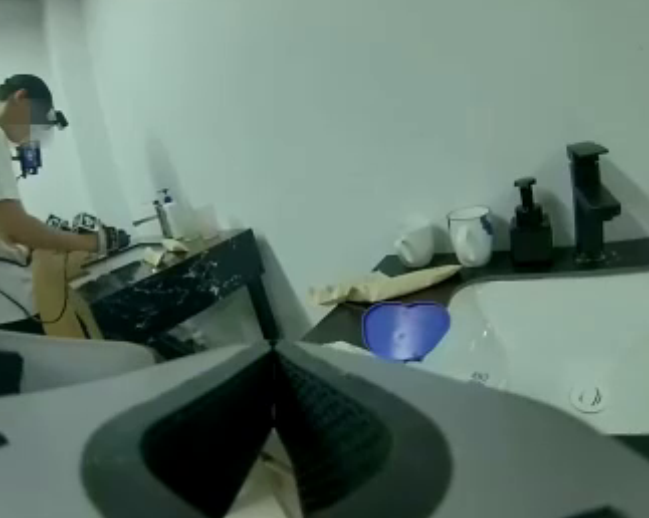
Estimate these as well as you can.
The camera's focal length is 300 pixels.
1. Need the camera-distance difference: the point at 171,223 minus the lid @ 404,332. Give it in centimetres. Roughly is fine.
Subtracting the depth of the lid @ 404,332 from that of the point at 171,223 gives 69 cm.
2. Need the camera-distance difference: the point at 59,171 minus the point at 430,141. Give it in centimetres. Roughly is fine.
Subtracting the depth of the point at 430,141 from that of the point at 59,171 gives 66 cm.
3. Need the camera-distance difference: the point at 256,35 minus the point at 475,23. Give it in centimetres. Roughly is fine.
Subtracting the depth of the point at 475,23 from that of the point at 256,35 gives 21 cm.
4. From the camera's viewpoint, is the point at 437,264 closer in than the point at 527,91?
No.
